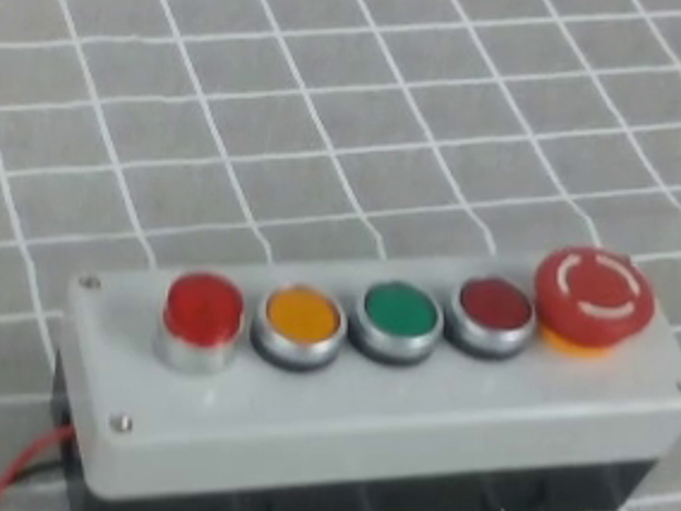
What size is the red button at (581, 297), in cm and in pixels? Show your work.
Actual size ≈ 3.7 cm
Opposite edges: (538, 297), (653, 297)
Apparent size = 653 − 538 = 115 px
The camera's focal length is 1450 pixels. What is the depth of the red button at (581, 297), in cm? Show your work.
Depth = focal length × actual size ÷ apparent size = 1450 × 3.7 ÷ 115 = 46.7 cm
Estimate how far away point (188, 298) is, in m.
0.44
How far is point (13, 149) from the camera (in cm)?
59.6
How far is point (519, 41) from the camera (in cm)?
68.2
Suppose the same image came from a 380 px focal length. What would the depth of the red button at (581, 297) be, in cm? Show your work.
Depth = focal length × actual size ÷ apparent size = 380 × 3.7 ÷ 115 = 12.2 cm
